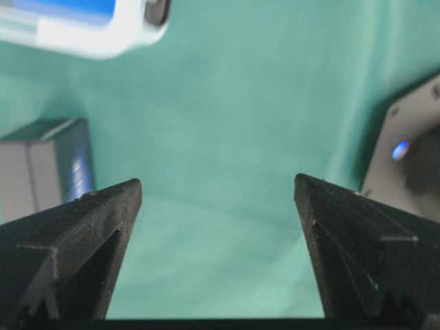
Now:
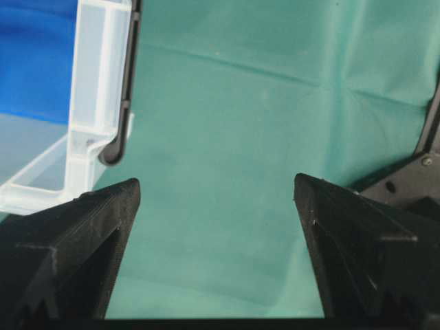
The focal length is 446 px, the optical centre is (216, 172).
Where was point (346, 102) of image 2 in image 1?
[389, 12]
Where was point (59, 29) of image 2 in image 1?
out of view
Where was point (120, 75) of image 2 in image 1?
out of view
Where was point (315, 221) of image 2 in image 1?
on the gripper
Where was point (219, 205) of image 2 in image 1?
[255, 124]
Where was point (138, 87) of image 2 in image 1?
out of view
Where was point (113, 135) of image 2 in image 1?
out of view
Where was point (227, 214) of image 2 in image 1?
[262, 135]
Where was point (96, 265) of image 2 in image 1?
on the gripper
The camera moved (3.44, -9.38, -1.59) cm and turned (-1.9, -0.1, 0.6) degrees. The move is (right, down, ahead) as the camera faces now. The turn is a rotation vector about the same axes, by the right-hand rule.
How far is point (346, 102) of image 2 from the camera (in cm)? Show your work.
Match in image 1: (389, 12)
Lens distortion: small
Corrected for the turn = (389, 12) rotated by (1.9, 0.1, -0.6) degrees = (390, -7)
Shift in y = -7 − 102 = -109 px
Pixels from centre = -7 − 172 = -179 px
Depth = (focal length × move down − pixels from centre × move ahead) / shift = (446 × (-9.38) − (-179) × (-1.59)) / (-109) = (-4183.48 − 284.61) / (-109) = -4468.09 / (-109) = 41.0 cm
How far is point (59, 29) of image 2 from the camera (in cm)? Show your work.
Match in image 1: out of view, so can't triangulate
Depth ≈ 37.2 cm
